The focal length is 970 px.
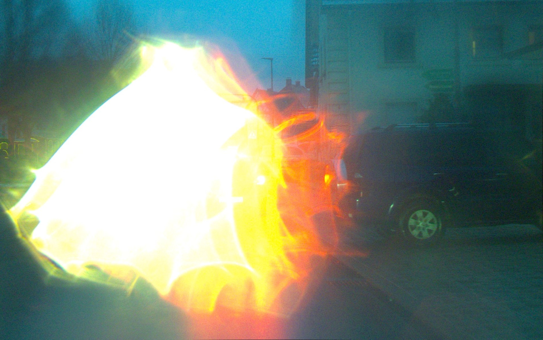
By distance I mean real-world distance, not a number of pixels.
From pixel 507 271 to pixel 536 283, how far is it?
1.32 m

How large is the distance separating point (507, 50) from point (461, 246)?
20912 millimetres

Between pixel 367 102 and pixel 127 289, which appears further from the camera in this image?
pixel 367 102

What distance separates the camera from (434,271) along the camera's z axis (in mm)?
12158

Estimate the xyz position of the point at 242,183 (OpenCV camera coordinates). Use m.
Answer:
(-0.59, 0.36, 21.19)

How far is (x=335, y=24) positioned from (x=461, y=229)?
20715mm

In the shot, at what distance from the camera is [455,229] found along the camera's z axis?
14.7m

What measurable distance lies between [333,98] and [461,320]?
83.9 ft

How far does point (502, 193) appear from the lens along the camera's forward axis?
14588mm

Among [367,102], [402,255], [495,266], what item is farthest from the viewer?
[367,102]

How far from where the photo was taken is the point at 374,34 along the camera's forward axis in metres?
34.0

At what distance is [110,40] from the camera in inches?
2469

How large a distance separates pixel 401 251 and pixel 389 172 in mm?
1209

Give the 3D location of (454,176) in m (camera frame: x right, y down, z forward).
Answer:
(2.80, 0.15, 14.68)

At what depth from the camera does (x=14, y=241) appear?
29.6 m

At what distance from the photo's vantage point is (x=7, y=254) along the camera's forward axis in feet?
97.3

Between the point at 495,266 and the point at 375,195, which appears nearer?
the point at 495,266

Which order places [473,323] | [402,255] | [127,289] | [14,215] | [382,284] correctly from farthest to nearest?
[14,215] > [402,255] > [382,284] > [127,289] > [473,323]

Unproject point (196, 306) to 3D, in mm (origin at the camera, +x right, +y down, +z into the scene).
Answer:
(-719, 1368, 9585)

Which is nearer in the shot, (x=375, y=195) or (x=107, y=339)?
(x=107, y=339)

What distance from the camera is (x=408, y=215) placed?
576 inches

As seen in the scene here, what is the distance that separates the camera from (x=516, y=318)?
28.6ft

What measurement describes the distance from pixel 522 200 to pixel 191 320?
742 centimetres
